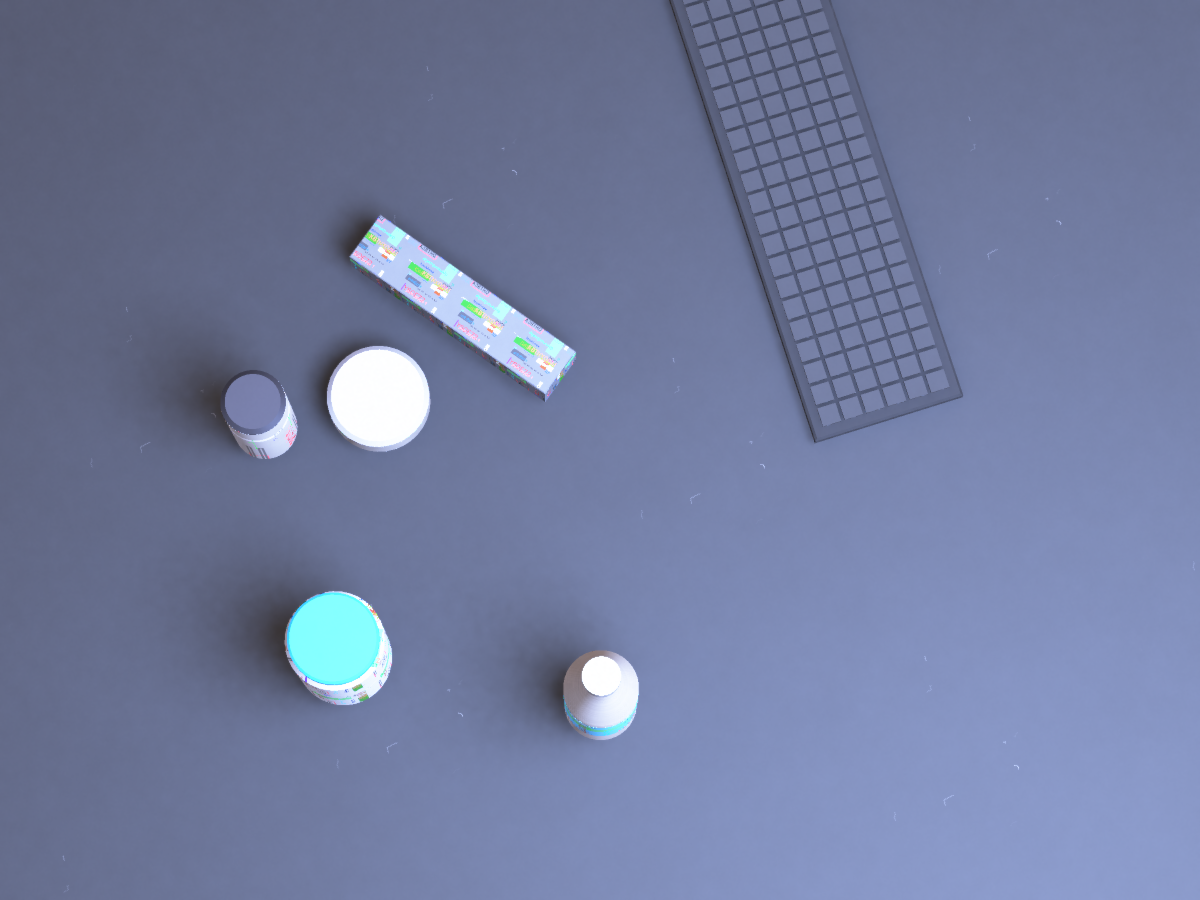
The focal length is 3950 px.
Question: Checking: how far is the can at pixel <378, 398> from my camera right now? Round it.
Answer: Roughly 3.3 m.

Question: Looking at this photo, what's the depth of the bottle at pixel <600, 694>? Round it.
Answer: It's roughly 3.0 m from the lens.

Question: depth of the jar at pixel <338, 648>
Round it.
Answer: I'd estimate 3.1 m.

